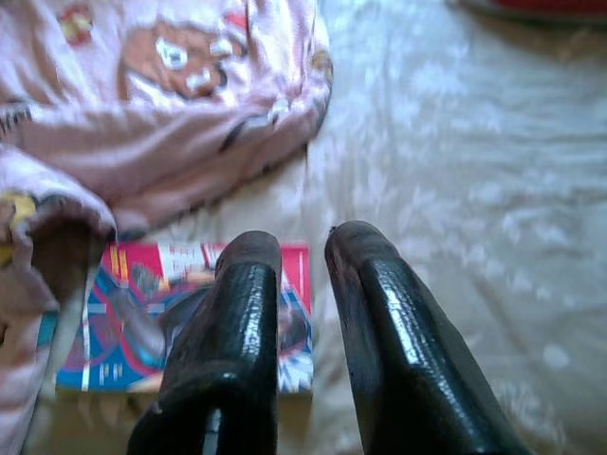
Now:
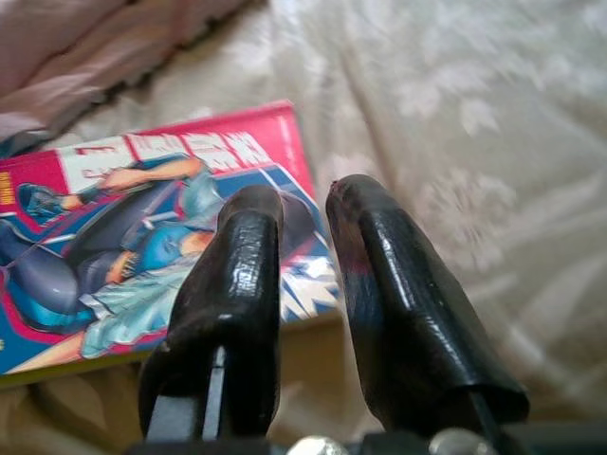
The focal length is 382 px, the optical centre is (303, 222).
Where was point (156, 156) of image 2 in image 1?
hidden
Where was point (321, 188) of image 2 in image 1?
[316, 309]
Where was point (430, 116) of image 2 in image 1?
hidden
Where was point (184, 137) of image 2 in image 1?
hidden
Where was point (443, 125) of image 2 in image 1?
hidden
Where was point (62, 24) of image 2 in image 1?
[176, 162]
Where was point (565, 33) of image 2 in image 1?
[489, 231]
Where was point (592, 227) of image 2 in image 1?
hidden
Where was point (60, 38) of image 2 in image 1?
[172, 170]
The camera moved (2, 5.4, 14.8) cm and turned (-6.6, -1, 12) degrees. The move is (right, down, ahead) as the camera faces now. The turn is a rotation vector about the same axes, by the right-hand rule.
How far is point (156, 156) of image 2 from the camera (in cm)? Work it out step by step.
In image 1: hidden, so can't triangulate
Depth by eye ≈ 23.3 cm
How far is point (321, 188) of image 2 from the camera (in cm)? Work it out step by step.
In image 1: (316, 309)
Lens distortion: small
With the camera's turn undone = (316, 309) rotated by (6.6, 1, -12) degrees = (335, 259)
Parallax in y = 259 - 188 = 71 px
Pixels from centre = 259 - 222 = 37 px
Depth = (focal length * move down - pixels from centre * move ahead) / parallax = (382 * 5.4 - 37 * 14.8) / 71 = (2062.8 - 547.6) / 71 = 1515.2 / 71 = 21.3 cm
